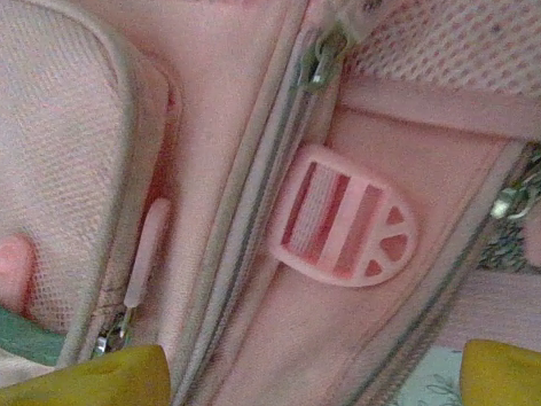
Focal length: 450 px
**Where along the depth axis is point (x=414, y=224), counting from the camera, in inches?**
approx. 4.6 inches

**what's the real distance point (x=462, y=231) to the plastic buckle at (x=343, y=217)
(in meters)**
approx. 0.031 meters

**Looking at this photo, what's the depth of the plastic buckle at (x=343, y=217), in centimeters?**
approx. 11.9 centimeters

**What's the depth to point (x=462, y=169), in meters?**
approx. 0.111 meters

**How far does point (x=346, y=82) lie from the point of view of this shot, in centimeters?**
approx. 12.3 centimeters

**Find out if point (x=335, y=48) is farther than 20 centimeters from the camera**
no

